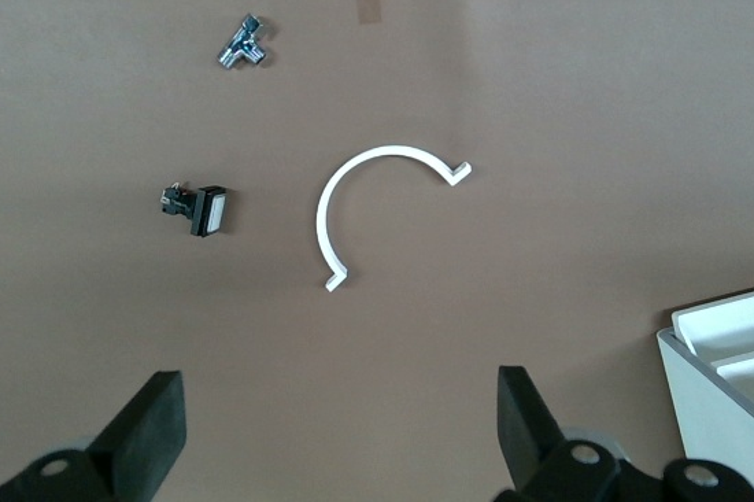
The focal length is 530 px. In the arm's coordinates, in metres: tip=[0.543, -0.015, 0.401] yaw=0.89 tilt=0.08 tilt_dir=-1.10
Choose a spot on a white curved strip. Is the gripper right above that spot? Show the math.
White curved strip: pixel (387, 151)
Spot straight below the gripper: (379, 176)
Gap right in the image ≈ 0.009 m
Gap up in the image ≈ 0.027 m
Image right, in the arm's axes = (cos(yaw), sin(yaw)) = (cos(0.89), sin(0.89)) = (0.629, 0.777)
Image up, in the arm's axes = (-sin(yaw), cos(yaw)) = (-0.777, 0.629)
Move = gap right · image right + gap up · image up = 0.009 · (0.629, 0.777) + 0.027 · (-0.777, 0.629) = (-0.015, 0.024) m
Target = tip + move = (0.543, -0.015) + (-0.015, 0.024) = (0.528, 0.009) m
Length of the move = √((-0.015)² + 0.024²) = 0.028 m
Lined up (within 0.02 m)? 0.028 ≥ 0.02, so no
